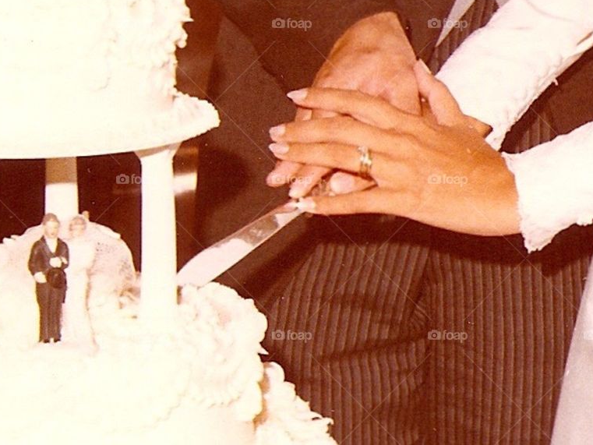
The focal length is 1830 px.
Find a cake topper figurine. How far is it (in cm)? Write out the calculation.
Pixel: (78, 285)
Edges: (76, 343), (79, 215)
Span in the image = sqrt((79 - 76)^2 + (343 - 215)^2) = 128 px
True span: about 8.8 cm
Depth = focal length * true span / span in the image = 1830 * 8.8 / 128 = 125.8 cm
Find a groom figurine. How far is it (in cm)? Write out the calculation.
Pixel: (49, 277)
Edges: (49, 213), (51, 341)
Span in the image = sqrt((51 - 49)^2 + (341 - 213)^2) = 128 px
True span: about 8.7 cm
Depth = focal length * true span / span in the image = 1830 * 8.7 / 128 = 124.4 cm
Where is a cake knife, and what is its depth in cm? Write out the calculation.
Pixel: (235, 246)
Edges: (178, 284), (298, 209)
Span in the image = sqrt((298 - 178)^2 + (284 - 209)^2) = 142 px
True span: about 10.8 cm
Depth = focal length * true span / span in the image = 1830 * 10.8 / 142 = 139.2 cm
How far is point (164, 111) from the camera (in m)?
1.224
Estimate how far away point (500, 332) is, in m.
1.820
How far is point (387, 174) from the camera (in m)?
1.384
